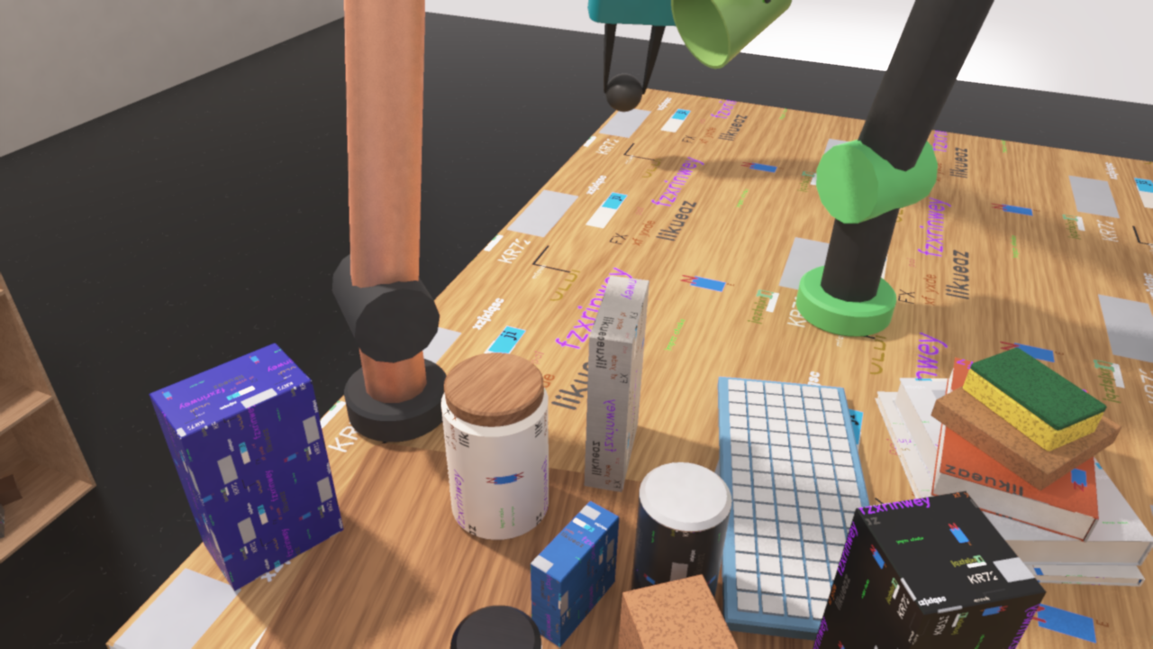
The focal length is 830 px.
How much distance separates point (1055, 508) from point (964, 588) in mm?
295

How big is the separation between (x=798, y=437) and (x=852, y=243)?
253 millimetres

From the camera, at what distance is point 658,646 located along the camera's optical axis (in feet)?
1.72

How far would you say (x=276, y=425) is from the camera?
0.61 meters

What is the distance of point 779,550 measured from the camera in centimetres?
68.6

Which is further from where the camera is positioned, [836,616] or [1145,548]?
[1145,548]

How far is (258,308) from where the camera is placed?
2.60m

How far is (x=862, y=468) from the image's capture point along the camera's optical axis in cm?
78.7

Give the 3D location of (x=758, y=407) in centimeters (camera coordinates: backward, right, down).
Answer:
(-82.8, 18.2, 8.3)

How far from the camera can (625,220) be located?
1.19 m

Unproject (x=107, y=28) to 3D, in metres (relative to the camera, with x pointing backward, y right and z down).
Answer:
(-3.809, -2.160, -1.363)

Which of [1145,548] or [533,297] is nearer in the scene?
[1145,548]

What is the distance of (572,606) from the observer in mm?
614

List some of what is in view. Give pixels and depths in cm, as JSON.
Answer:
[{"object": "ball", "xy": [623, 92], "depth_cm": 123.5}]

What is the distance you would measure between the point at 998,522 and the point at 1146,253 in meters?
0.68

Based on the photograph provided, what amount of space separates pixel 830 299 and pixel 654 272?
0.23 metres

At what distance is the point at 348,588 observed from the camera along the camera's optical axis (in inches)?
26.17

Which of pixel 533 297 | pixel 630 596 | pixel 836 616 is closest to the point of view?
pixel 836 616
